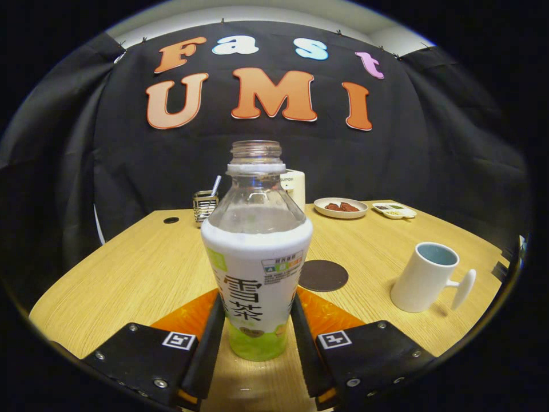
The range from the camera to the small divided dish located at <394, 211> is 55.6 cm.
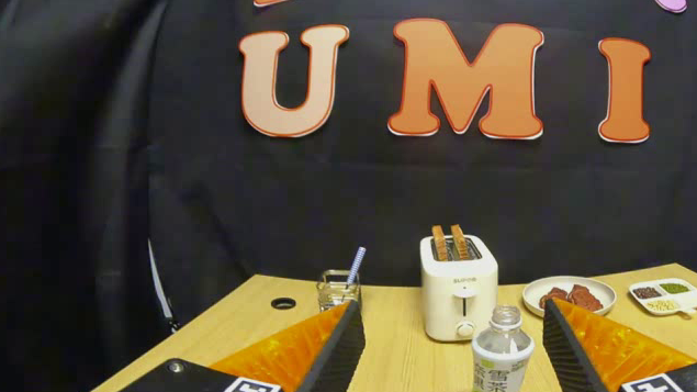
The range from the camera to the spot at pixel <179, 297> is 97.3 cm.
